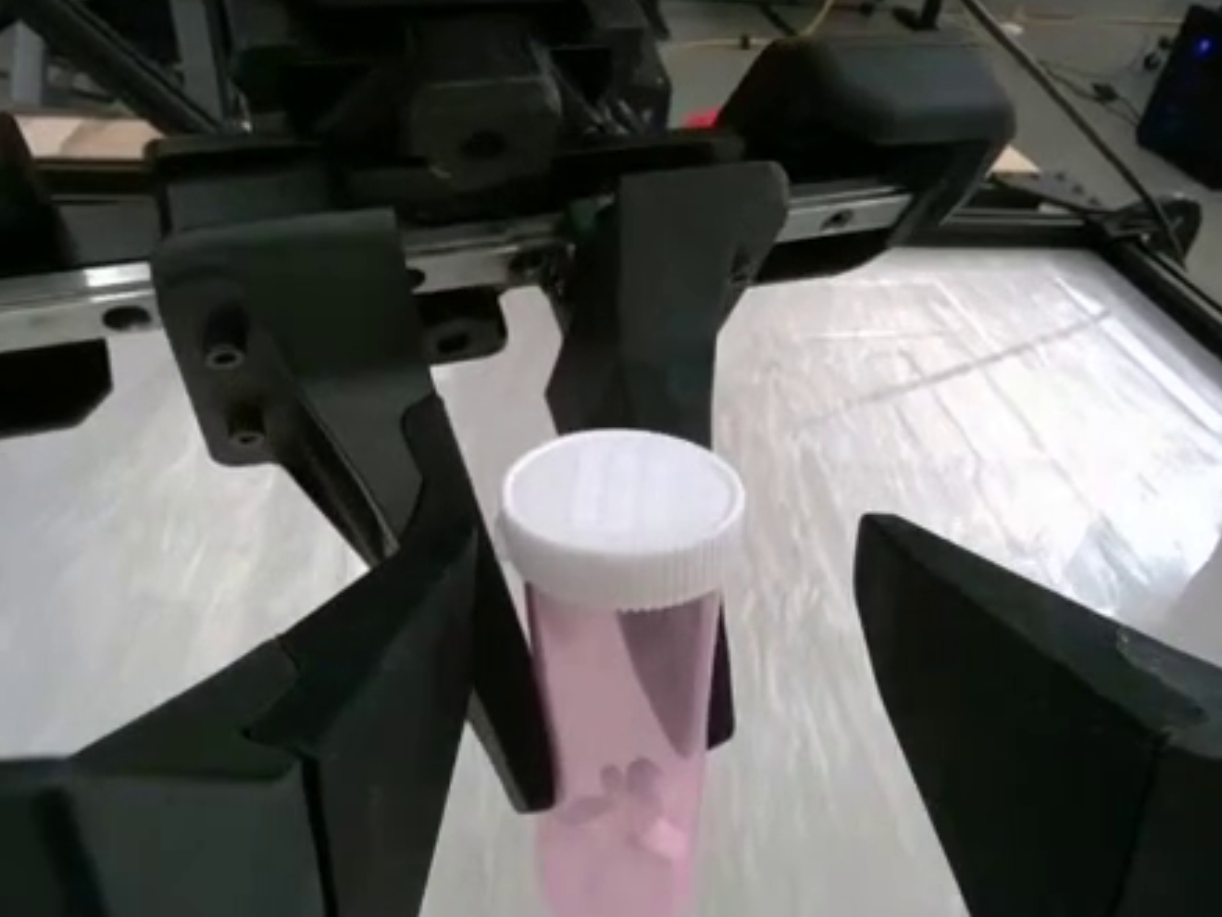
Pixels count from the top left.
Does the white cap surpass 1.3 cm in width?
Yes
